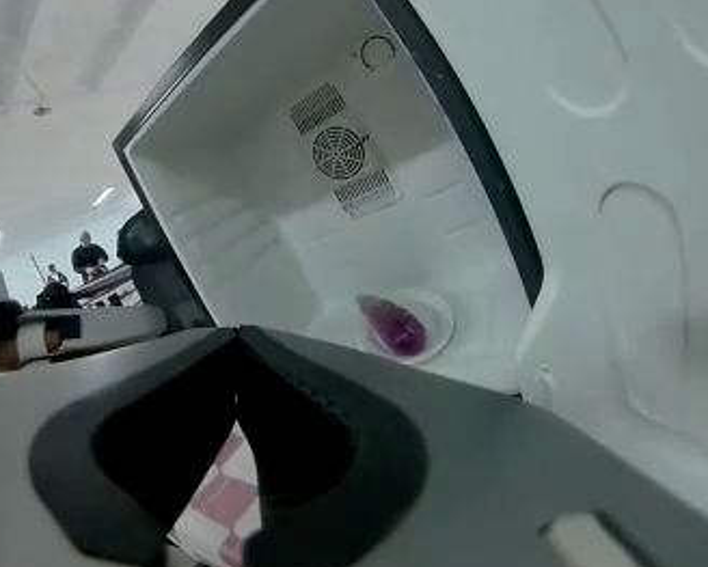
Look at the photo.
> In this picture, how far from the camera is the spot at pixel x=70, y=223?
404.5 centimetres
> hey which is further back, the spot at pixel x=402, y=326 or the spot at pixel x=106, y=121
the spot at pixel x=106, y=121
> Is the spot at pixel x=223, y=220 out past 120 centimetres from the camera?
no
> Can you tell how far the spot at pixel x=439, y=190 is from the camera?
47.0 centimetres
